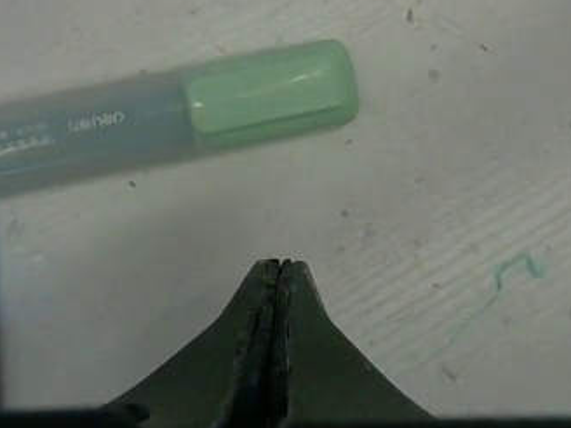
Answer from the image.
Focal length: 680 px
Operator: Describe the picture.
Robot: A dark gripper points at a scuffed, whitish surface where a pen or marker with a green cap and a bluish-grey barrel lies near the top left.
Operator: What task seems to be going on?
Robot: The gripper may be about to pick up the green-capped pen, though it isn't touching it yet.
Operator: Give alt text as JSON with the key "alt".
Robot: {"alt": "Closed dark gripper near a green-capped pen on a marked whitish surface"}
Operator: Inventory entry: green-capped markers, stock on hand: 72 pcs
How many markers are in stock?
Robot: There are 72 pcs in stock.
Operator: Of the two, the spot at (409, 101) and the spot at (248, 324), which one is farther back?
Robot: The spot at (409, 101)
